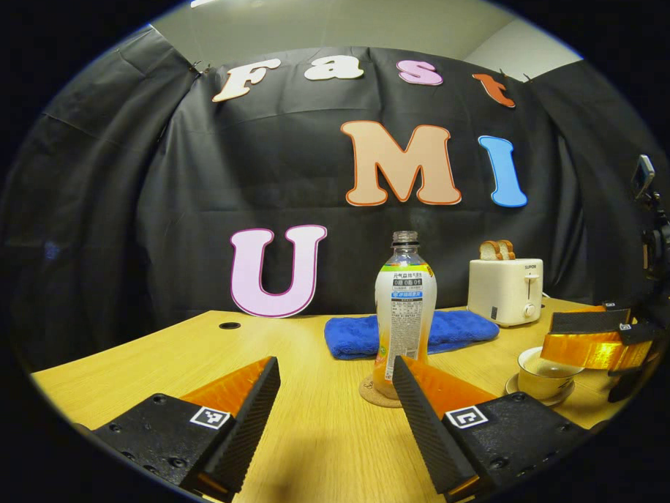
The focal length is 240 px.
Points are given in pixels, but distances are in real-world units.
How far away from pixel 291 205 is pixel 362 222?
0.198 meters

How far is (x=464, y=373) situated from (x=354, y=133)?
0.660 meters

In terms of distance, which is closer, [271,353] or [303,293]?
[271,353]

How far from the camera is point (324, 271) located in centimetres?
60.6

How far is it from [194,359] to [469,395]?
1.187ft

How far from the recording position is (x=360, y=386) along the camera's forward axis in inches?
8.62

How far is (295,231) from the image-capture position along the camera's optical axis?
63.9 centimetres

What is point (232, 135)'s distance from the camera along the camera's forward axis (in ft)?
1.988

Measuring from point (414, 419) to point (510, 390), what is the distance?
16.3 cm

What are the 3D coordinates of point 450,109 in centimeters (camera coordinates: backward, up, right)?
(-59.7, 56.6, 40.0)

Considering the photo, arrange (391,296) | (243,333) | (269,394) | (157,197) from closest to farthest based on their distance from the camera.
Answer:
1. (269,394)
2. (391,296)
3. (243,333)
4. (157,197)

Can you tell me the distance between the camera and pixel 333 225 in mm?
608

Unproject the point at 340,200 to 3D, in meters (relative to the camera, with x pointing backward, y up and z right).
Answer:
(-0.606, 0.152, 0.014)

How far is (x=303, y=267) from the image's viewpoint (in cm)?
61.7

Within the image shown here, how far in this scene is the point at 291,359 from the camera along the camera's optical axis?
0.314m

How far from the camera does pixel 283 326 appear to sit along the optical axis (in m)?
0.502

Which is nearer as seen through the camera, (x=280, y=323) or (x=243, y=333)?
(x=243, y=333)
